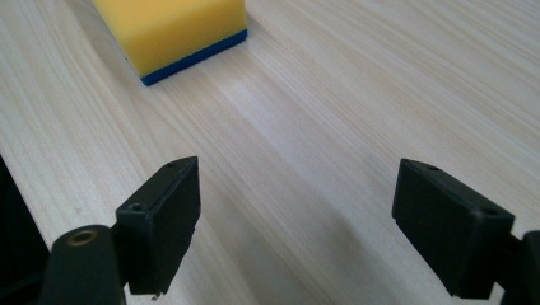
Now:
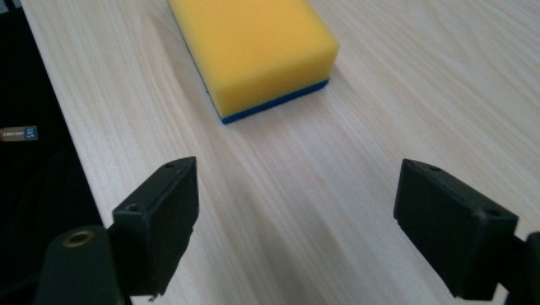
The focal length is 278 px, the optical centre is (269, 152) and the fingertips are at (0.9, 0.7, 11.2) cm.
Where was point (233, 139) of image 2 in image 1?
[160, 101]
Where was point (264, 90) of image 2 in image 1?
[177, 43]
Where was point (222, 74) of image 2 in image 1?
[125, 22]
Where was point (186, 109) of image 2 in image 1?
[107, 78]
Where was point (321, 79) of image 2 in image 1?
[238, 30]
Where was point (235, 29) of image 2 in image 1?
out of view
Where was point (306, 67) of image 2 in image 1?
[215, 14]
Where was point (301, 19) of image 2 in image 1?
out of view
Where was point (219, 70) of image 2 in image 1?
[121, 17]
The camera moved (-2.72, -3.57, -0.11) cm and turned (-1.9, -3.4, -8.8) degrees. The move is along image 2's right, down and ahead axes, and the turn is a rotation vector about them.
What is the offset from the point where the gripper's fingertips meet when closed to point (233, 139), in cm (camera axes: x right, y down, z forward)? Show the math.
In image 1: (160, 101)
Lens distortion: small
With the camera's turn undone = (160, 101) rotated by (1.9, 3.4, 8.8) degrees = (187, 78)
Parallax in y = 78 − 139 = -61 px
Pixels from centre = 78 − 152 = -74 px
Depth = (focal length × move down − pixels from centre × move ahead) / parallax = (278 × (-3.57) − (-74) × (-0.11)) / (-61) = (-992.46 − 8.14) / (-61) = -1000.6 / (-61) = 16.4 cm
Right of the camera = (x − centre x) × depth / focal length = (233 − 269) × 16.4 / 278 = -2.1 cm
Down from the camera = (y − centre y) × depth / focal length = (139 − 152) × 16.4 / 278 = -0.8 cm
From the fingertips = (right, down, depth) − fingertips = (-2.1, -0.8, 16.4) − (0.9, 0.7, 11.2) = (-3.0, -1.5, 5.2) cm
Would the fingertips close on that exact spot? no
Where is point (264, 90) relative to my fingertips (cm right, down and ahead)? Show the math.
In image 1: (177, 43)
Lens distortion: small
With the camera's turn undone = (177, 43) rotated by (1.9, 3.4, 8.8) degrees = (212, 22)
Parallax in y = 22 − 90 = -68 px
Pixels from centre = 22 − 152 = -130 px
Depth = (focal length × move down − pixels from centre × move ahead) / parallax = (278 × (-3.57) − (-130) × (-0.11)) / (-68) = (-992.46 − 14.3) / (-68) = -1006.76 / (-68) = 14.8 cm
Right of the camera = (x − centre x) × depth / focal length = (264 − 269) × 14.8 / 278 = -0.3 cm
Down from the camera = (y − centre y) × depth / focal length = (90 − 152) × 14.8 / 278 = -3.3 cm
From the fingertips = (right, down, depth) − fingertips = (-0.3, -3.3, 14.8) − (0.9, 0.7, 11.2) = (-1.2, -4.0, 3.6) cm
Would the fingertips close on that exact spot? no
